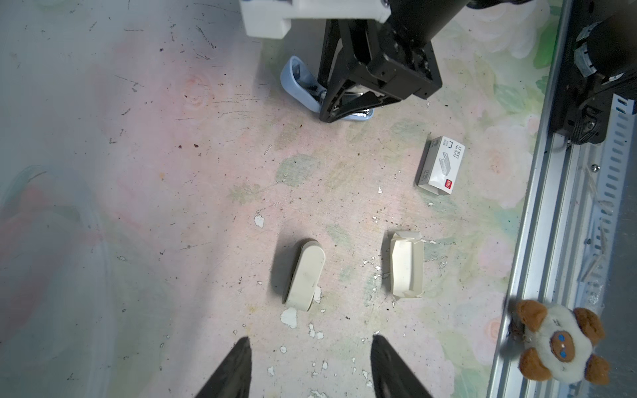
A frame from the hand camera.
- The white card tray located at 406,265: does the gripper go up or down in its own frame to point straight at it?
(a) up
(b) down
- (b)
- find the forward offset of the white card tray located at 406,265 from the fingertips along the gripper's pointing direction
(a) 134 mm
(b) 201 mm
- (a)
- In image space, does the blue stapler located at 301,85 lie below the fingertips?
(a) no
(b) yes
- (a)
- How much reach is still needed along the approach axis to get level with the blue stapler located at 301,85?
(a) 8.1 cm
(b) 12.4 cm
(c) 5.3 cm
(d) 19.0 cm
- (d)
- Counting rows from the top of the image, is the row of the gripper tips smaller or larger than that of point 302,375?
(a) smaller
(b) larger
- (a)
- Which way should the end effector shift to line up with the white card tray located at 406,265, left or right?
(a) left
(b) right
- (b)
